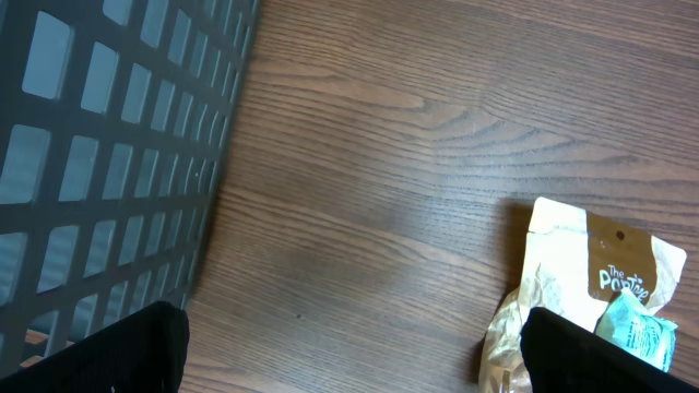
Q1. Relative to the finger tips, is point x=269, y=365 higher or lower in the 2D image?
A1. lower

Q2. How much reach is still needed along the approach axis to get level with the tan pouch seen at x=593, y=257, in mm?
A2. 141 mm

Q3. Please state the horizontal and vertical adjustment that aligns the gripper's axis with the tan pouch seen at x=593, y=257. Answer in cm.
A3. right by 17.8 cm; down by 7.9 cm

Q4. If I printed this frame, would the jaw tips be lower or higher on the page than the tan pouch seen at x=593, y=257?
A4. lower

